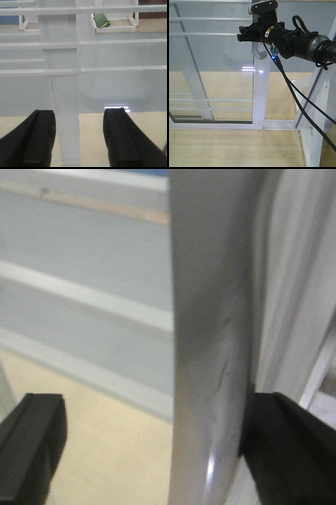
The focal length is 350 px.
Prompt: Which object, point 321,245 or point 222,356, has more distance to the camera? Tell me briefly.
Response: The farther one is point 321,245.

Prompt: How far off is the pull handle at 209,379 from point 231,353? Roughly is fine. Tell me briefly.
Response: Straight line: 0.01 metres.

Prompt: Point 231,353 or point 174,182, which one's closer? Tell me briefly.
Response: Point 174,182, it seems.

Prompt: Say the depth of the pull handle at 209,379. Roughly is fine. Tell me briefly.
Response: 0.09 metres or so.

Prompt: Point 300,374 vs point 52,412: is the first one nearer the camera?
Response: no

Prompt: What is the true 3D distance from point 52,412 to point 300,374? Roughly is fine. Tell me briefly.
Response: Looks like 0.22 metres.

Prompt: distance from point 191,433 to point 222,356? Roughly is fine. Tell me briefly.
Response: Around 0.03 metres.

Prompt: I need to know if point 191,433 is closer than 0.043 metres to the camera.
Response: no

